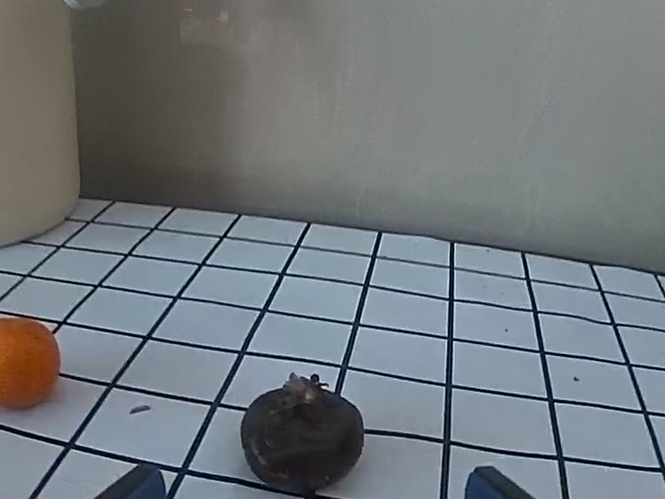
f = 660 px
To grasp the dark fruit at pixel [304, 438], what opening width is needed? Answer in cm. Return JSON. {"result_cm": 4.2}
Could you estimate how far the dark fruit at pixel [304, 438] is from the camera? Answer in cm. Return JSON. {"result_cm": 22.2}
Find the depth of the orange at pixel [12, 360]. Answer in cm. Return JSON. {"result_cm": 24.3}
